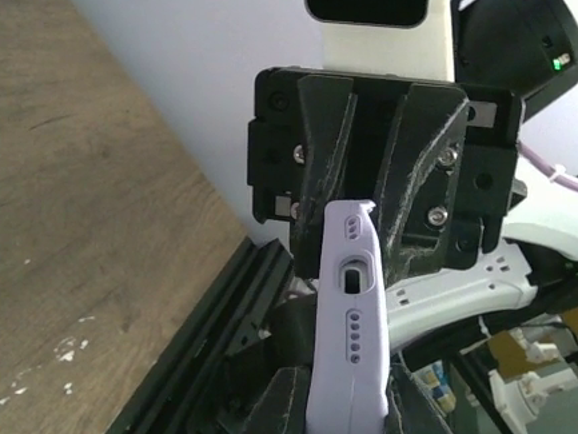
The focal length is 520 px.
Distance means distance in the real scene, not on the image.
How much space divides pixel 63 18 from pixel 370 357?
73.4cm

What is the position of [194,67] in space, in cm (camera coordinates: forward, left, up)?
(77.8, 13.8, 22.0)

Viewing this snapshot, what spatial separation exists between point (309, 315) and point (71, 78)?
401 millimetres

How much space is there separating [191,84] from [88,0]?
0.187 metres

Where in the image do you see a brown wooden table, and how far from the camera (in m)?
[27, 188], 0.497 m

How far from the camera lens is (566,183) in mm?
387

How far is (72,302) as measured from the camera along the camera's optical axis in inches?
18.61

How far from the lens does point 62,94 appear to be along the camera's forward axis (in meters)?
0.609

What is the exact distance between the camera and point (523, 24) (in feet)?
0.751

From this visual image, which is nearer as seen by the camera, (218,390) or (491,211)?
(491,211)

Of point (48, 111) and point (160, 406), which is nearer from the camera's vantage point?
point (160, 406)

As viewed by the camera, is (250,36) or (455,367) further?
(455,367)

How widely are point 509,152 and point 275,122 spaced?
0.089 meters

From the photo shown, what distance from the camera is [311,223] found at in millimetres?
126

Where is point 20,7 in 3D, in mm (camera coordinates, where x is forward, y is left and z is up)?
(629, 310, 244)

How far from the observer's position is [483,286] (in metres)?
0.484

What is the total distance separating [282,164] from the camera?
20.7 cm

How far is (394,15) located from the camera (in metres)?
0.172

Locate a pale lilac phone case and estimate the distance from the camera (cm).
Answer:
(353, 337), 8.3 cm
